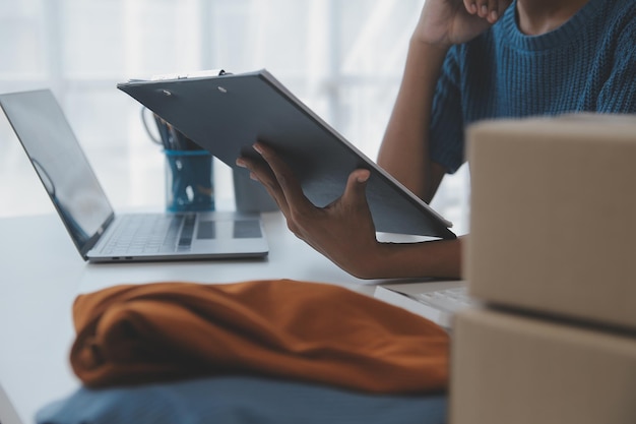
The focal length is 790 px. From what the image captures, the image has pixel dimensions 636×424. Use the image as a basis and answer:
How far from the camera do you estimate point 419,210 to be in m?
0.91

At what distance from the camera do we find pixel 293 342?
519mm

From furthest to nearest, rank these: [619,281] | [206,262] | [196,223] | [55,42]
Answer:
[55,42] > [196,223] > [206,262] > [619,281]

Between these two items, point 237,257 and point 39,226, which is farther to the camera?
point 39,226

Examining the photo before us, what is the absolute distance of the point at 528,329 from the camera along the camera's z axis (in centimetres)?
38

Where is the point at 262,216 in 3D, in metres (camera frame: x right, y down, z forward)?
(-0.10, 0.01, 1.37)

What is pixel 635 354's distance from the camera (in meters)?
0.36

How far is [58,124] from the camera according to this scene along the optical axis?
4.30 feet

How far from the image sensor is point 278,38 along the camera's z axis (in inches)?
111

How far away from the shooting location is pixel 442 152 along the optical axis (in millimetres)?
1441

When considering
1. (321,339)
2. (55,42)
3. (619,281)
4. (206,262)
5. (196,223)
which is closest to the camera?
(619,281)

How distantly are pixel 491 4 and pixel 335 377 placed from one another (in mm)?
906

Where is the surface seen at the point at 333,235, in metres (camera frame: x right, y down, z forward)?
(0.02, 0.03, 0.92)

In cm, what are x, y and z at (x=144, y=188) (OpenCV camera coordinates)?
(-60, -8, 275)

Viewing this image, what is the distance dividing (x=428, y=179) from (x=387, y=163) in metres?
0.09

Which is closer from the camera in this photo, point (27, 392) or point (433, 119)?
point (27, 392)

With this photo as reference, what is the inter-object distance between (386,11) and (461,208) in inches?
33.2

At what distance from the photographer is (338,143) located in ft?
2.61

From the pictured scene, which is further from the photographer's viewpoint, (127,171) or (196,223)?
(127,171)

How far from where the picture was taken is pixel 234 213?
137 cm

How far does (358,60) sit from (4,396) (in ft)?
8.13

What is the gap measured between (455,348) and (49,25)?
2.41m

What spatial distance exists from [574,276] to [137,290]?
298mm
